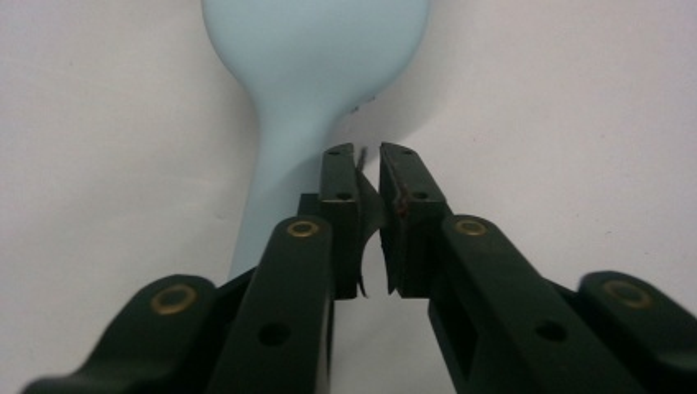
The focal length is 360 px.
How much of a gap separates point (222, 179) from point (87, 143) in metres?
0.055

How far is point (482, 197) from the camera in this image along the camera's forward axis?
13.9 cm

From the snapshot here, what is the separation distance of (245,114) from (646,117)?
0.527ft

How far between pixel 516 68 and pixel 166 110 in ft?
0.463

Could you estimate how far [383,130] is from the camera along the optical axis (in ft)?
0.462

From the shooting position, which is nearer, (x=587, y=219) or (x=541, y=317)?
(x=541, y=317)

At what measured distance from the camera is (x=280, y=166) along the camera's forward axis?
101 mm

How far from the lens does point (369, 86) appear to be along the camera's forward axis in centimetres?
10.5

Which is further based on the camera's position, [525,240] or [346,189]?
[525,240]

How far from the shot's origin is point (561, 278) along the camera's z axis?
13.6 centimetres

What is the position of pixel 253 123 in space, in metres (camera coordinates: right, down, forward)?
(-0.037, -0.029, 0.140)

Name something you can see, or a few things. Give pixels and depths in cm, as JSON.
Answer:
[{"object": "brush handle", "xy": [280, 164], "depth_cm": 10.1}]

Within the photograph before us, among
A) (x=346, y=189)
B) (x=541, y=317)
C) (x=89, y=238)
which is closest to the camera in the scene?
(x=541, y=317)

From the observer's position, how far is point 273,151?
10.0 centimetres

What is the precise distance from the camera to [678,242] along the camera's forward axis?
13.8 cm

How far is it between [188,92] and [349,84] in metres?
0.075

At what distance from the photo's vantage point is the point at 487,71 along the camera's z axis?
0.472 ft

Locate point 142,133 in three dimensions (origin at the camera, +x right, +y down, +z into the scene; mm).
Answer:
(-81, -25, 139)
